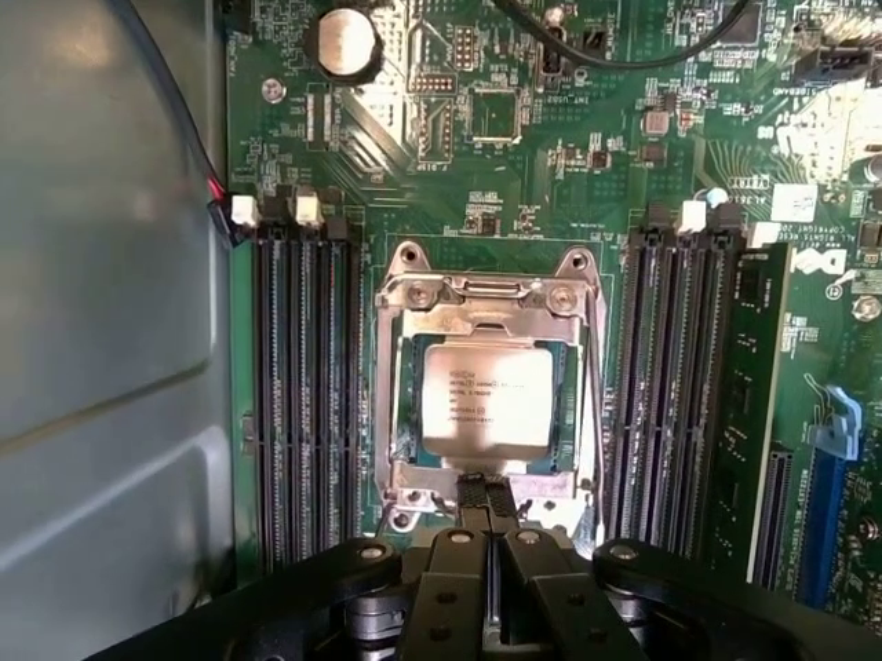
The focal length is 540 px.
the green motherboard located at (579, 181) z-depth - 17.5 cm
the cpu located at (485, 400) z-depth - 17.8 cm
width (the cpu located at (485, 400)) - 4.3 cm
